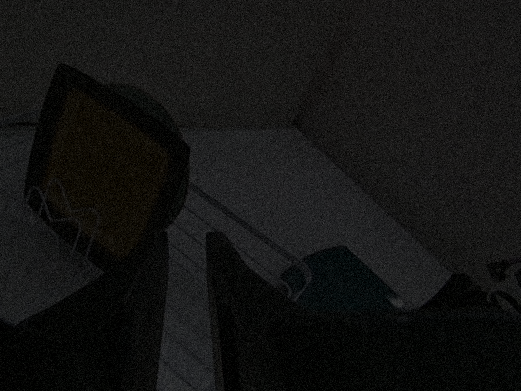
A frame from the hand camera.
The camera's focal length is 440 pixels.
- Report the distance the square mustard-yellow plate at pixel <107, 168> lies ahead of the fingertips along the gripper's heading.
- About 23.4 cm.
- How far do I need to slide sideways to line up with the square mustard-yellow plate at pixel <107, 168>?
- Left: 9.5 cm.
